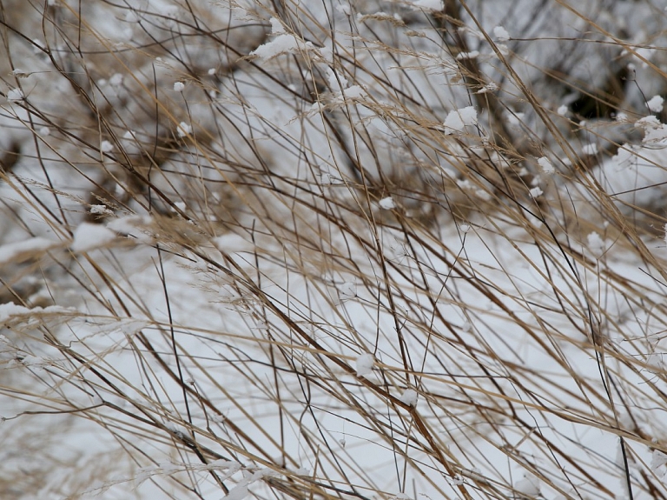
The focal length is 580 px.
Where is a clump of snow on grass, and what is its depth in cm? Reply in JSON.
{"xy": [90, 237], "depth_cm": 53.5}
